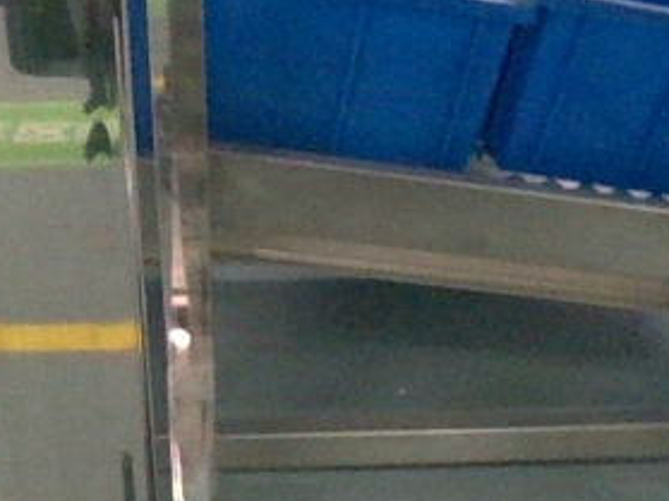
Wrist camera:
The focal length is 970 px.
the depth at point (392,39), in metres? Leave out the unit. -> 0.840
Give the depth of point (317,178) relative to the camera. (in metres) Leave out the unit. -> 0.846
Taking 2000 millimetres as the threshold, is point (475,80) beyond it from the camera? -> no
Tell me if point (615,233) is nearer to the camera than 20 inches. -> no
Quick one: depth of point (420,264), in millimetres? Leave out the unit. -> 903
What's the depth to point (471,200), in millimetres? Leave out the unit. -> 875
